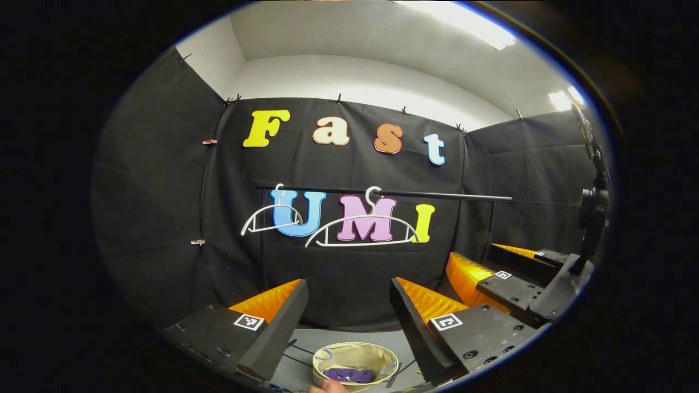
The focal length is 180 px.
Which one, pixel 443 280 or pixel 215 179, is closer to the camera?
pixel 215 179

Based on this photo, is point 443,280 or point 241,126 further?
point 443,280

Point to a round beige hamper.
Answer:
[355, 362]

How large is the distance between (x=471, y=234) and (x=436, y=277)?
1.619ft

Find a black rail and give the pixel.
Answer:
[436, 195]

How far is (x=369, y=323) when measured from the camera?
1099 mm

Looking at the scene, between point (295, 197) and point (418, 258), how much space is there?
0.980 m

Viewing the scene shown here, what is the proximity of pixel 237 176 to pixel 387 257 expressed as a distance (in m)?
1.147

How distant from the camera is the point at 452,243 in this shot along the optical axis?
1.177 meters

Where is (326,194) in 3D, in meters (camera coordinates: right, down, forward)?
(-0.135, -0.024, 1.025)

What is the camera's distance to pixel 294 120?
3.240 ft

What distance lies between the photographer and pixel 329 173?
1032 millimetres

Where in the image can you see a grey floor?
(300, 365)

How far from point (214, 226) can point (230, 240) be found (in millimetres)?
159

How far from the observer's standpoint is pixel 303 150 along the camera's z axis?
100.3 cm

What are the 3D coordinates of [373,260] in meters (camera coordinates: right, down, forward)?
(0.162, 0.467, 1.071)

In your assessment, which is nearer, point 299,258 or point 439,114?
point 299,258

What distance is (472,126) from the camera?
4.265 ft

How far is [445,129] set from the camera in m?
1.149

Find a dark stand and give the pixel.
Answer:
(592,213)

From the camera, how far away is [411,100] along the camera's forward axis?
1.214m
